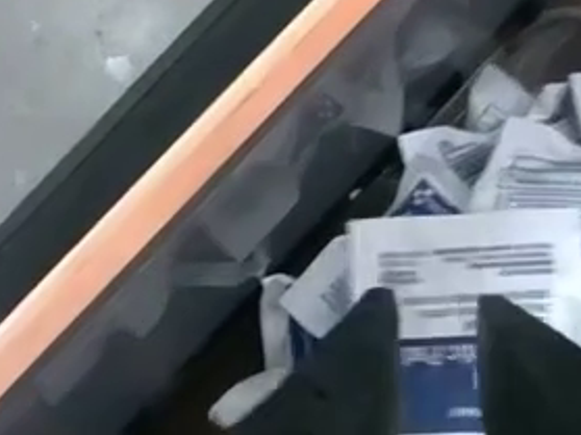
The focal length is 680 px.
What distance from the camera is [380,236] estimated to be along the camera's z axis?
15.1 centimetres

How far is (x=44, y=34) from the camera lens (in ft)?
3.731

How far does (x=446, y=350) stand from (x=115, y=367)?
0.072 metres

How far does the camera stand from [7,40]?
3.757ft

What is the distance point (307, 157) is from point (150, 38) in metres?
1.018

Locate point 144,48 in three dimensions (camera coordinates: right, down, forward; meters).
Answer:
(-0.228, -0.270, 1.114)

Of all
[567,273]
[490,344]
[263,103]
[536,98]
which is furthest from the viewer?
[536,98]

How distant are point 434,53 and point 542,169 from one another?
0.042 meters

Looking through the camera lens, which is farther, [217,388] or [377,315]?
[217,388]

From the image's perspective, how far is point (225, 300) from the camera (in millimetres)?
161

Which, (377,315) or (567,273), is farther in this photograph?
(567,273)

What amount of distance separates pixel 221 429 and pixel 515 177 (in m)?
0.092

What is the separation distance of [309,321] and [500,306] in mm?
65

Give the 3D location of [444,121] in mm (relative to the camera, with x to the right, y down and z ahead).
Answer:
(37, -23, 158)

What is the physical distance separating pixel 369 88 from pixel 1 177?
1.075m

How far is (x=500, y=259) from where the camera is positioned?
135mm

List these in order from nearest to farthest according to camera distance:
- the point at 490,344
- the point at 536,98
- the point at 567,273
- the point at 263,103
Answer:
the point at 490,344
the point at 263,103
the point at 567,273
the point at 536,98

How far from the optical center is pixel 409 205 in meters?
0.150

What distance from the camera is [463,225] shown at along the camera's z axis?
0.459ft

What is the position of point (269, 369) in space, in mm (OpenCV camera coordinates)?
(-4, 36, 162)

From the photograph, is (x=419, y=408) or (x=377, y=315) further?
(x=419, y=408)

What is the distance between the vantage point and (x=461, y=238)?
14.0 cm

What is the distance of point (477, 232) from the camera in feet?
0.453
